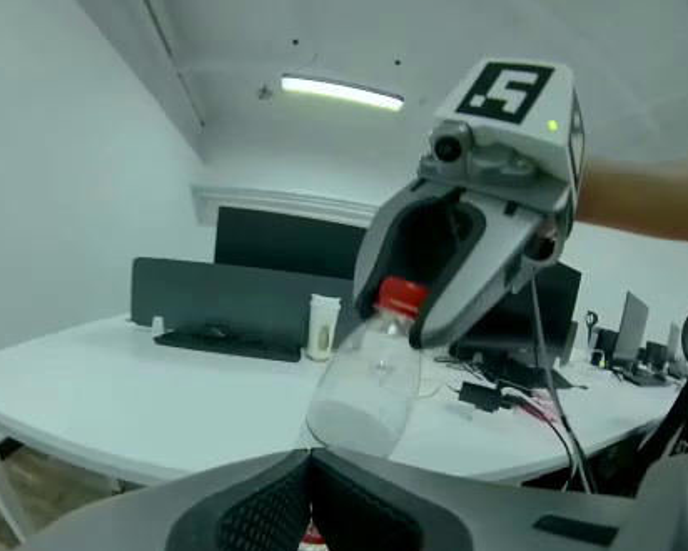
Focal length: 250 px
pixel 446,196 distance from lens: 16.6 centimeters
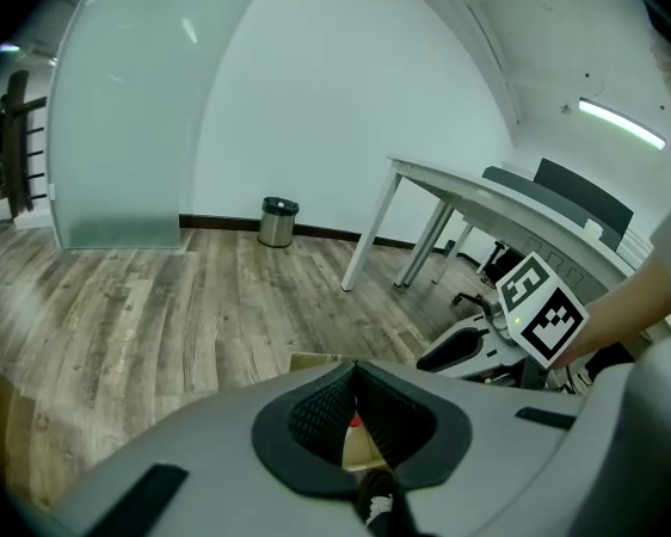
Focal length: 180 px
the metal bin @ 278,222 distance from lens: 114.0 centimeters
